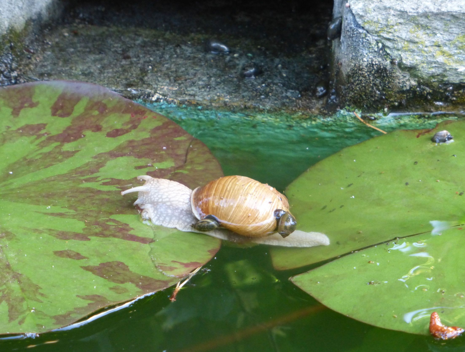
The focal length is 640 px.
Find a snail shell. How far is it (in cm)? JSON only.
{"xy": [240, 204], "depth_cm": 25.6}
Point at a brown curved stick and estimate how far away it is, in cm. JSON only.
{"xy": [368, 124], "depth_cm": 31.4}
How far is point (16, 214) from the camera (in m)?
0.241
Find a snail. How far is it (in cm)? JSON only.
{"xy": [224, 210], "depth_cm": 25.7}
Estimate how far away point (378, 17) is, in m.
0.296
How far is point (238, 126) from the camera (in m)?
0.318
